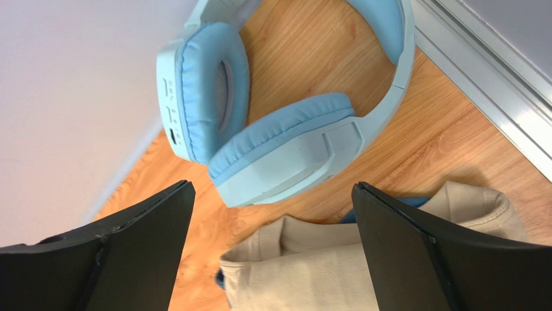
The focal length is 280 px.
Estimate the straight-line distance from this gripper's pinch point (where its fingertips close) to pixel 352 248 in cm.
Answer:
9.9

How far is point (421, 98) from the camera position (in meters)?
0.211

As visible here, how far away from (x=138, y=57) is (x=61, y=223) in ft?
1.037

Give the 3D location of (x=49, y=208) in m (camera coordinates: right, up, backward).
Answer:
(-0.295, -0.071, -0.365)

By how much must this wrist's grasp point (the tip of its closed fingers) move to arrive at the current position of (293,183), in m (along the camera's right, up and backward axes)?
(0.013, 0.000, -0.018)

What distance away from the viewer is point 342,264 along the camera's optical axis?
8.14 inches

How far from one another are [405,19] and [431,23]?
0.070 metres

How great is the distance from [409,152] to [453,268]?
0.555 ft

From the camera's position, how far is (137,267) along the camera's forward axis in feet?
0.298

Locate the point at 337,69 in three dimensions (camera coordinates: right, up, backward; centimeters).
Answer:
(5.6, 7.3, -23.9)

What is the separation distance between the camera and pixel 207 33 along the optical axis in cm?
21.3

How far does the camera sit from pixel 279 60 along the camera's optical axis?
0.264m

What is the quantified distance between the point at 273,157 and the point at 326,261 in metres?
0.108

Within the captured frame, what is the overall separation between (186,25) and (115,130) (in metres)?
0.154

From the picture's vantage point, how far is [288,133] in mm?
154

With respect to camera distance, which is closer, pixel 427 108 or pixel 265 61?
pixel 427 108

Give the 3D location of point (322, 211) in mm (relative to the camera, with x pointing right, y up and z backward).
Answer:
(46, -53, -256)

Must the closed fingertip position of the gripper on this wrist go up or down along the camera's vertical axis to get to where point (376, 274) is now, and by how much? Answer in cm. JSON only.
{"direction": "down", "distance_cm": 3.2}

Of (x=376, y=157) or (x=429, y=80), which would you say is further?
(x=376, y=157)

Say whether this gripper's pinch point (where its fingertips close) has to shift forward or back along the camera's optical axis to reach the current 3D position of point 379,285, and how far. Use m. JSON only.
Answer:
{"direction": "back", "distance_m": 0.038}

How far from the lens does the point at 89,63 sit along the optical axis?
0.229 m

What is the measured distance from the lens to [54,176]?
32.0 centimetres

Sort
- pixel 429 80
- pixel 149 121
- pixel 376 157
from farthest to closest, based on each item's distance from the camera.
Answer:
pixel 149 121, pixel 376 157, pixel 429 80

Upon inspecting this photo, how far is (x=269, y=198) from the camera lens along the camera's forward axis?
176 millimetres

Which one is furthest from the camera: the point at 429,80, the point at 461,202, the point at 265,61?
the point at 265,61

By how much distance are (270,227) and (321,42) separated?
0.585 ft

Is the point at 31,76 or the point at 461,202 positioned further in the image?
the point at 31,76
